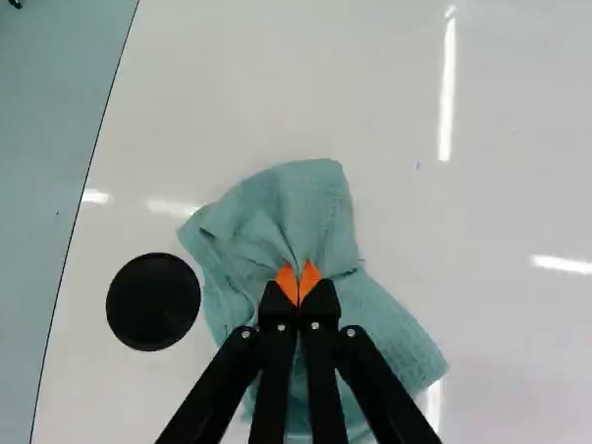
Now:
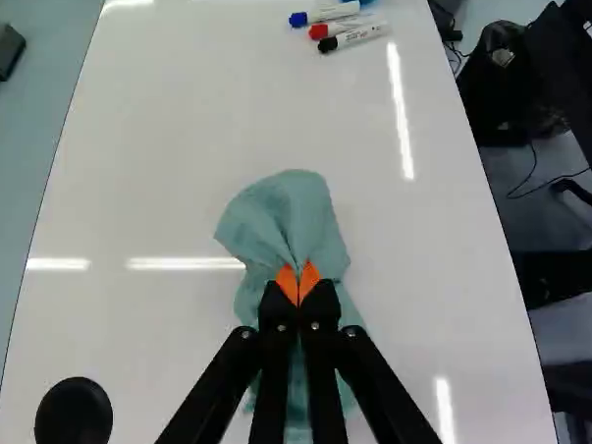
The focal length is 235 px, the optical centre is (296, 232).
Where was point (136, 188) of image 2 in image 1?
[233, 57]
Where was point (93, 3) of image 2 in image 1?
out of view
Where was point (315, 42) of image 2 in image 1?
out of view
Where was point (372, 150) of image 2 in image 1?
[514, 55]
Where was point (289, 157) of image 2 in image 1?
[416, 46]
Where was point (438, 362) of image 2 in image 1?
[566, 294]
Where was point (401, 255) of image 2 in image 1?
[538, 176]
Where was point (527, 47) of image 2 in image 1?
out of view
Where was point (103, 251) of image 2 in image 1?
[193, 123]
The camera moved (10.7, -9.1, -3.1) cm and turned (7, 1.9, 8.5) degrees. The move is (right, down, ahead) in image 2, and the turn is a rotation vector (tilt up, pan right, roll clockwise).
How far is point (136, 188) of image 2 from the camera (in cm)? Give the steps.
Match in image 1: (233, 57)
Lens distortion: small
With the camera's turn undone = (233, 57) rotated by (-7, -1.9, -8.5) degrees = (208, 107)
Parallax in y = 107 - 188 = -81 px
Pixels from centre = 107 - 232 = -125 px
Depth = (focal length * move down - pixels from centre * move ahead) / parallax = (235 * (-9.1) - (-125) * (-3.1)) / (-81) = (-2138.5 - 387.5) / (-81) = -2526 / (-81) = 31.2 cm
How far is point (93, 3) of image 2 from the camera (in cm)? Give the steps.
Match in image 1: out of view, so can't triangulate
Depth by eye ~ 155.2 cm
